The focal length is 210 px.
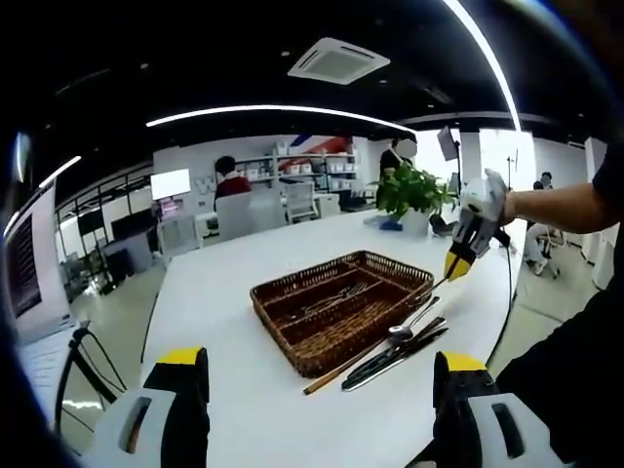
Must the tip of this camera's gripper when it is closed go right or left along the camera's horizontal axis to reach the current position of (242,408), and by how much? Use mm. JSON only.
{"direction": "left", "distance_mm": 112}

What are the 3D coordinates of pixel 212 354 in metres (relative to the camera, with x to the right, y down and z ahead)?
(-0.210, 0.192, 0.312)

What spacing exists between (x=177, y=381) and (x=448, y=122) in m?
5.18

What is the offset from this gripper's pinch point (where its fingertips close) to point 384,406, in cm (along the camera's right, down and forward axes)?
(8.3, 15.3, 8.4)

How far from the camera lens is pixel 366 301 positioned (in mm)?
420

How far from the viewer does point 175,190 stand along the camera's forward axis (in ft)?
7.20

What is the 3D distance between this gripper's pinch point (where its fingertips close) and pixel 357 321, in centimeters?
27.8

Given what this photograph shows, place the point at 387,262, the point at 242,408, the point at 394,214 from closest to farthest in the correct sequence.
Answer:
1. the point at 242,408
2. the point at 387,262
3. the point at 394,214

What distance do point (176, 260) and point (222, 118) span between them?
13.276 ft

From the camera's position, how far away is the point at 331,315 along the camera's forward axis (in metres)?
0.37

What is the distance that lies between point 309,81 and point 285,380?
140.24 inches

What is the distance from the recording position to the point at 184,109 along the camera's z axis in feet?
7.39

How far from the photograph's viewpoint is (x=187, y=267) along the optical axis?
757 mm

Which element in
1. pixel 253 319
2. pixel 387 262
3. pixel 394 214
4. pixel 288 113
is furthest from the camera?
pixel 288 113

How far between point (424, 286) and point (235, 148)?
519.3 centimetres

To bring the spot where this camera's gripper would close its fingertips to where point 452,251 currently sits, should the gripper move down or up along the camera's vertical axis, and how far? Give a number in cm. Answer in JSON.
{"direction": "up", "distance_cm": 5.2}

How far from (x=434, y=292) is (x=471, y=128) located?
4.77 metres

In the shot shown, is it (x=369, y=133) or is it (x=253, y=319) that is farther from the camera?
(x=369, y=133)

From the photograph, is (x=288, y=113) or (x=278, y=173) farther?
(x=278, y=173)

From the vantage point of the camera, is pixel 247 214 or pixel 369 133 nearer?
pixel 247 214

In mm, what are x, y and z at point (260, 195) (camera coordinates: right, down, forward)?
(-409, -369, 1263)

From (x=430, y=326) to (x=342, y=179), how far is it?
17.174ft

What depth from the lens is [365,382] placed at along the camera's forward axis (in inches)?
9.90

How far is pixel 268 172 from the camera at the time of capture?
4.65m

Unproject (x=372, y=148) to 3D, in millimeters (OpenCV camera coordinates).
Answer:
(1417, -2977, 5283)

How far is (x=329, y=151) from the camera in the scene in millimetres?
5150

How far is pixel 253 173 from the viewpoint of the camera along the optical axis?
14.774ft
